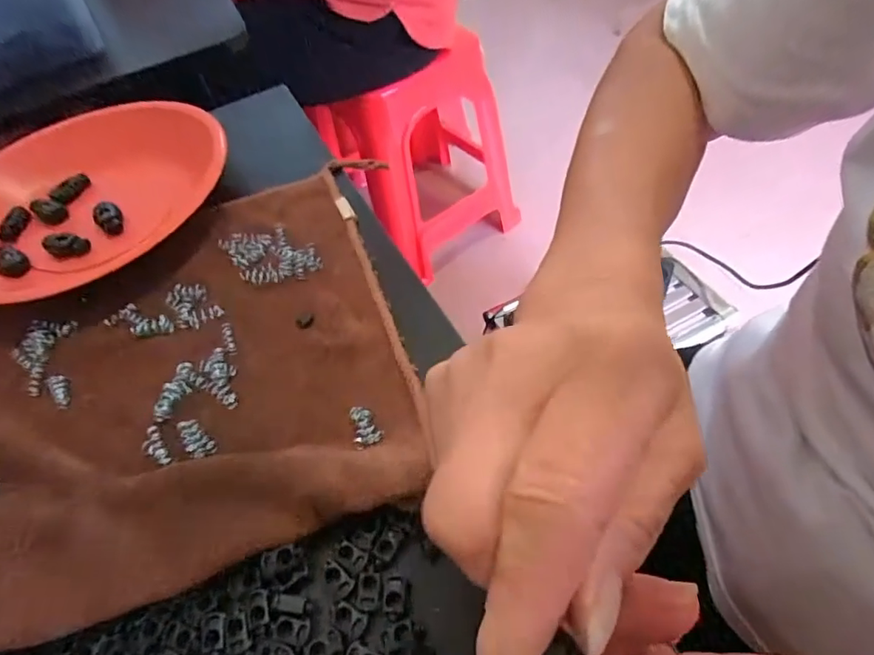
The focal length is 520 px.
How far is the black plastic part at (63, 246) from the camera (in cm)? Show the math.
Edges: (43, 248), (90, 241)
True span: about 3.0 cm
Span in the image = sqrt((90 - 43)^2 + (248 - 241)^2) = 48 px
Distance from the camera = focal length * true span / span in the image = 520 * 3.0 / 48 = 32.5 cm
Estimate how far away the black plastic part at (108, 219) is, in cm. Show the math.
Edges: (109, 201), (109, 235)
True span: about 2.3 cm
Span in the image = 235 - 201 = 34 px
Distance from the camera = focal length * true span / span in the image = 520 * 2.3 / 34 = 35.2 cm
